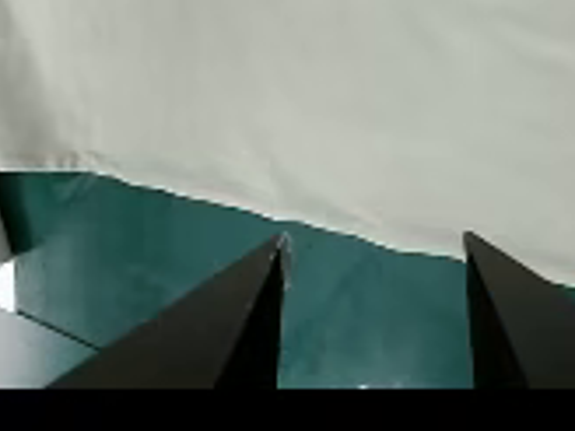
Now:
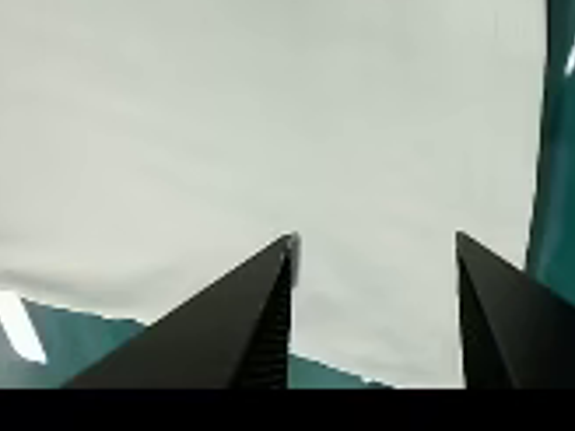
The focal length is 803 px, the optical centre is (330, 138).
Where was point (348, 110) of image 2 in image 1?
out of view
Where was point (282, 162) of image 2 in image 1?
[531, 109]
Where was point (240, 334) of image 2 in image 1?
on the gripper
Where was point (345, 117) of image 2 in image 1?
out of view
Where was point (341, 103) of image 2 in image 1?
out of view
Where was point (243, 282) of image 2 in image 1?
on the gripper
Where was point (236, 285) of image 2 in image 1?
on the gripper
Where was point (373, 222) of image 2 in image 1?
out of view
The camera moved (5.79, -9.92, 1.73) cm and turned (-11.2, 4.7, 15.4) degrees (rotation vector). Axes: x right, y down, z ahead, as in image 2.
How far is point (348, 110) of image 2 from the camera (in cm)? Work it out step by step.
Match in image 1: out of view, so can't triangulate
Depth ≈ 27.5 cm
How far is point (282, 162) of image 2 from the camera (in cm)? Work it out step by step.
Match in image 1: (531, 109)
Lens distortion: small
Without the rotation = (531, 109) rotated by (11.2, -4.7, -15.4) degrees = (432, -93)
Parallax in y = -93 - 162 = -255 px
Pixels from centre = -93 - 138 = -231 px
Depth = (focal length · move down - pixels from centre · move ahead) / parallax = (803 · (-9.92) - (-231) · 1.73) / (-255) = (-7965.76 - (-399.63)) / (-255) = -7566.13 / (-255) = 29.7 cm
